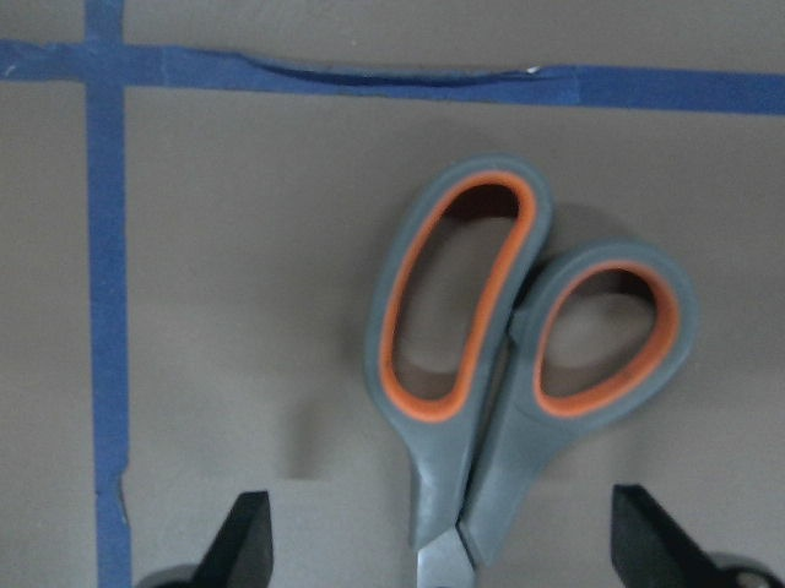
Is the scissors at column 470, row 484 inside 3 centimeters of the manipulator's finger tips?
yep
